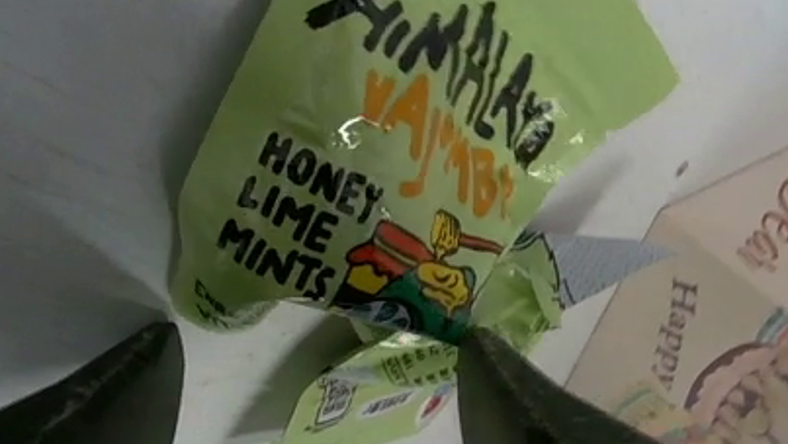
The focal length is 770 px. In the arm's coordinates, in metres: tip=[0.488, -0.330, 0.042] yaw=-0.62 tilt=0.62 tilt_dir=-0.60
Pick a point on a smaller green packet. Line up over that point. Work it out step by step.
Smaller green packet: pixel (358, 403)
Going straight down, the gripper lands at: (269, 278)
Gap right in the picture: about 0.020 m
Gap up in the picture: about -0.066 m
Picture right, in the arm's axes = (cos(yaw), sin(yaw)) = (cos(-0.62), sin(-0.62)) = (0.814, -0.581)
Picture up, in the arm's axes = (-sin(yaw), cos(yaw)) = (0.581, 0.814)
Move = gap right * picture right + gap up * picture up = 0.020 * (0.814, -0.581) + (-0.066) * (0.581, 0.814) = (-0.022, -0.065) m
New position = tip + move = (0.488, -0.330) + (-0.022, -0.065) = (0.466, -0.395) m
Length of the move = sqrt((-0.022)^2 + (-0.065)^2) = 0.069 m
Lined up to begin with (within 0.02 m)? 0.069 >= 0.02, so no
